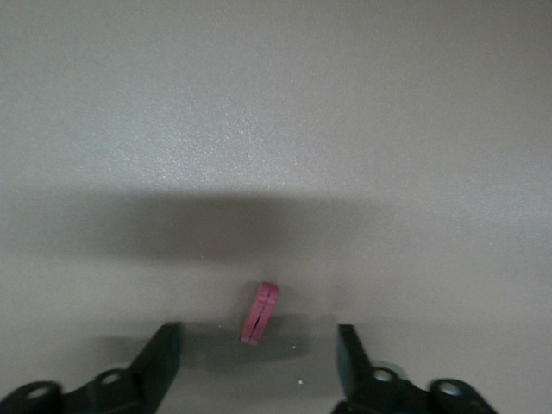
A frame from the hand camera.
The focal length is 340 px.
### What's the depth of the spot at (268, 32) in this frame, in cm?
15.0 centimetres

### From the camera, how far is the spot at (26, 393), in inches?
3.9 inches

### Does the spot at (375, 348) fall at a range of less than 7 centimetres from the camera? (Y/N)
N

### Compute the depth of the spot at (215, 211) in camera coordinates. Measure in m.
0.152 metres

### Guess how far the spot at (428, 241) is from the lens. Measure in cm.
16.8 centimetres

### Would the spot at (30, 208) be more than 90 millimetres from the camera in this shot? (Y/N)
Y

